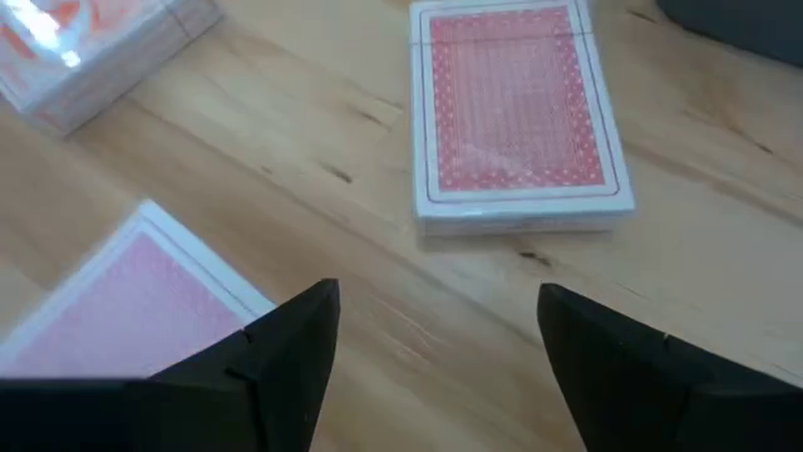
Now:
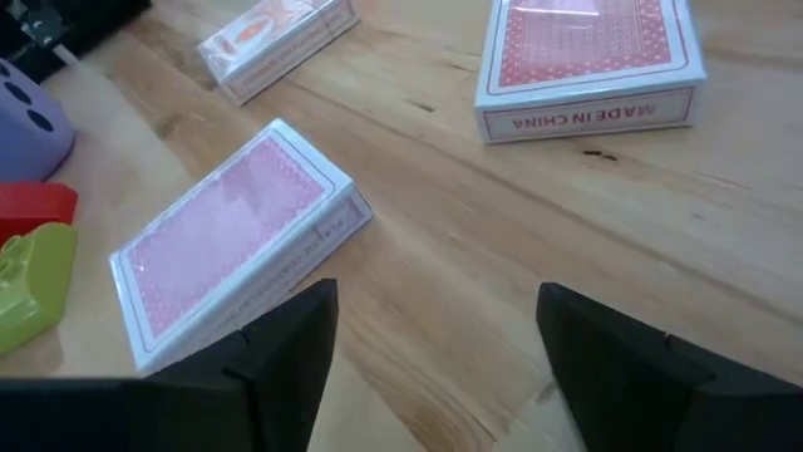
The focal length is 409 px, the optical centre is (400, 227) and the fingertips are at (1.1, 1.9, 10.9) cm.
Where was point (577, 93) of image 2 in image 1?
[523, 212]
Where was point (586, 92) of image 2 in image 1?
[532, 212]
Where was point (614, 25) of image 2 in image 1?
[549, 130]
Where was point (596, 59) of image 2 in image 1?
[536, 169]
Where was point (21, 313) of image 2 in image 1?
out of view
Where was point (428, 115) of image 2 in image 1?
[346, 188]
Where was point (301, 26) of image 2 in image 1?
[143, 29]
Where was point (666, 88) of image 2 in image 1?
[600, 213]
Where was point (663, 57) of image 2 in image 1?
[597, 176]
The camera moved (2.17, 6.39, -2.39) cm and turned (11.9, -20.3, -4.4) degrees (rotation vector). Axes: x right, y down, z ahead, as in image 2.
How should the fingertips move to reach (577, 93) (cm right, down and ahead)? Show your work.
Same point in image 1: (523, 212)
Lens distortion: small
With the camera's turn undone = (523, 212) rotated by (-11.9, 20.3, 4.4) degrees = (711, 322)
Parallax in y = 322 - 93 = 229 px
Pixels from centre = 322 - 227 = 95 px
Depth = (focal length × move down - pixels from centre × move ahead) / parallax = (409 × 6.39 - 95 × (-2.39)) / 229 = (2613.51 - (-227.05)) / 229 = 2840.56 / 229 = 12.4 cm
Right of the camera = (x - centre x) × depth / focal length = (577 - 400) × 12.4 / 409 = 5.4 cm
Down from the camera = (y - centre y) × depth / focal length = (93 - 227) × 12.4 / 409 = -4.1 cm
Offset = (right, down, depth) - fingertips = (5.4, -4.1, 12.4) - (1.1, 1.9, 10.9) = (4.3, -6.0, 1.5) cm
If I closed now, would that point be between the fingertips? no
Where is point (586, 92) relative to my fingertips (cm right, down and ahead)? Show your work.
Same point in image 1: (532, 212)
Lens distortion: small
With the camera's turn undone = (532, 212) rotated by (-11.9, 20.3, 4.4) degrees = (724, 324)
Parallax in y = 324 - 92 = 232 px
Pixels from centre = 324 - 227 = 97 px
Depth = (focal length × move down - pixels from centre × move ahead) / parallax = (409 × 6.39 - 97 × (-2.39)) / 232 = (2613.51 - (-231.83)) / 232 = 2845.34 / 232 = 12.3 cm
Right of the camera = (x - centre x) × depth / focal length = (586 - 400) × 12.3 / 409 = 5.6 cm
Down from the camera = (y - centre y) × depth / focal length = (92 - 227) × 12.3 / 409 = -4.1 cm
Offset = (right, down, depth) - fingertips = (5.6, -4.1, 12.3) - (1.1, 1.9, 10.9) = (4.5, -6.0, 1.4) cm
If I closed now, would that point be between the fingertips? no
